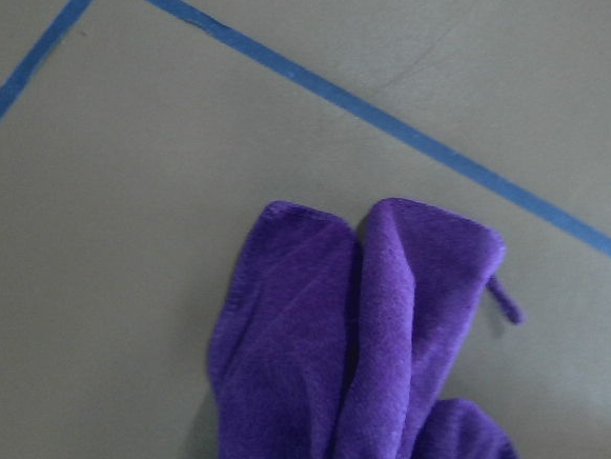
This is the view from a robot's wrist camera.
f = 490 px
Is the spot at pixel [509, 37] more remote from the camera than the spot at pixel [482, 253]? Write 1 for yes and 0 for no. 1
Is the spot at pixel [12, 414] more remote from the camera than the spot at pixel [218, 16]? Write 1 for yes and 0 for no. 0
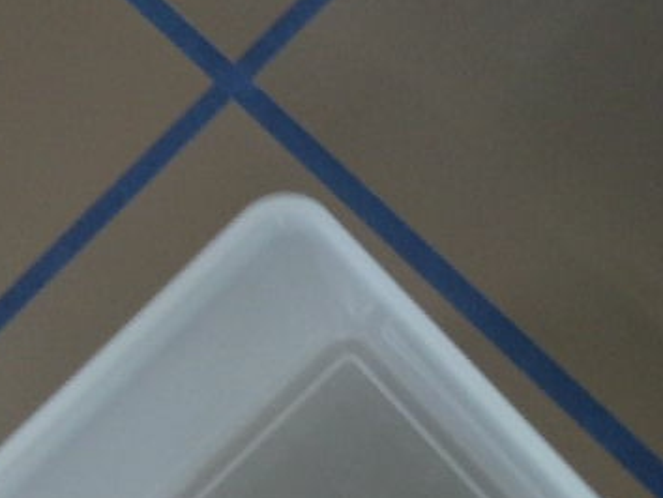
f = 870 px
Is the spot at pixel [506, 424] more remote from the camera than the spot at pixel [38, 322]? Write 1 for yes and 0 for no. 0
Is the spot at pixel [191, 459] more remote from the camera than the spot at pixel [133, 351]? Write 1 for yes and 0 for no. 1
